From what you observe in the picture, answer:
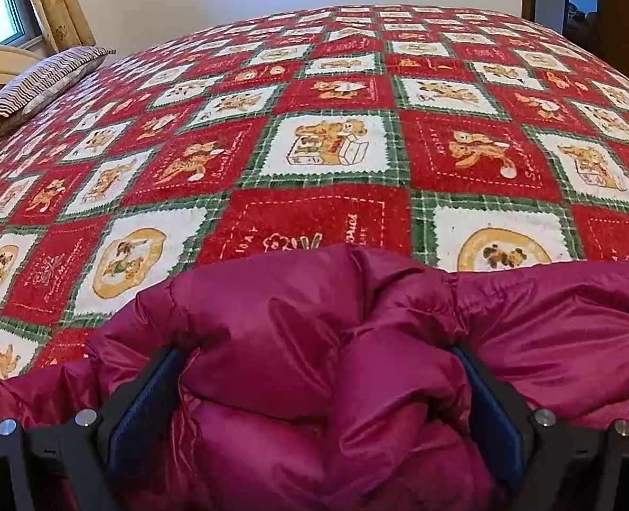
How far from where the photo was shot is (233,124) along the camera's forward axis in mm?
230

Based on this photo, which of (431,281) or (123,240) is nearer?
(431,281)

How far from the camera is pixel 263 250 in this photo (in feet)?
0.448

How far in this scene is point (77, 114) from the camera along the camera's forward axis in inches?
16.54

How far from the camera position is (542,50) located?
1.133 ft

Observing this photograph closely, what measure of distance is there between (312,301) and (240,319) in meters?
0.022

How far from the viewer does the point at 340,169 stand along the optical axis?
0.556 feet

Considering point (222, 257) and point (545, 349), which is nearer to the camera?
point (545, 349)

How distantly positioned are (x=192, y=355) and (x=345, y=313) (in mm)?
51

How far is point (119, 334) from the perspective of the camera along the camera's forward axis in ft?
0.324

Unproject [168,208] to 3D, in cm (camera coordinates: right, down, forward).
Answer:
(-8.3, -2.7, 17.1)

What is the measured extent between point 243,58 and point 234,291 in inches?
16.31

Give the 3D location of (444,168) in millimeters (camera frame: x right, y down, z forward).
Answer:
(70, -47, 161)

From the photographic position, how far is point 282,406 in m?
0.086

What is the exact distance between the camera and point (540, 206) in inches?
5.31

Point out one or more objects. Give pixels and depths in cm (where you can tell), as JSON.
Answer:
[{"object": "bedspread", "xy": [336, 145], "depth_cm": 18.7}, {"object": "jacket", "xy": [336, 393], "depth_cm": 8.4}, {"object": "pillow", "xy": [40, 86]}]

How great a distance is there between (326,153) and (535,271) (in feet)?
0.424

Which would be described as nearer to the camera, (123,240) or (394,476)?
(394,476)
